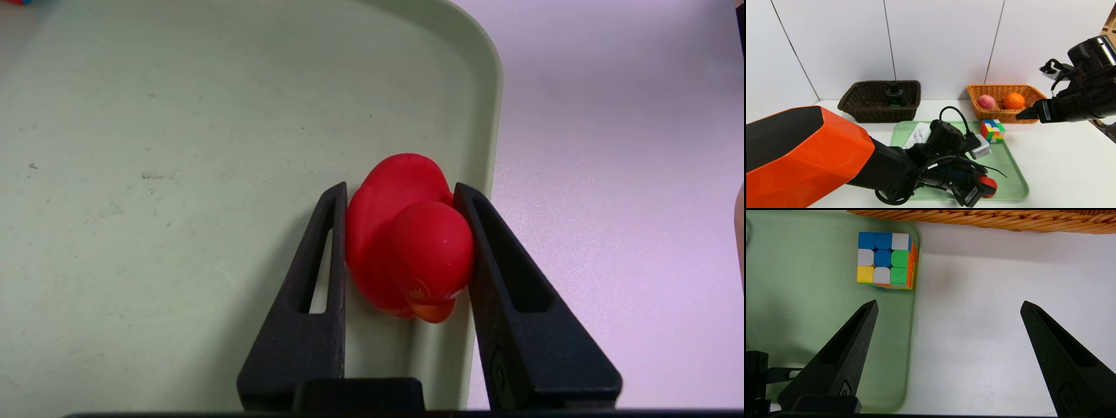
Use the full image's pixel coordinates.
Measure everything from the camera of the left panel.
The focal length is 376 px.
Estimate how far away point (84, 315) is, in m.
0.110
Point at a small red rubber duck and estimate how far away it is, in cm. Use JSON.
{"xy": [407, 243], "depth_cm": 9.4}
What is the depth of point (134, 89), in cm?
13.3
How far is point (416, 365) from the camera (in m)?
0.124
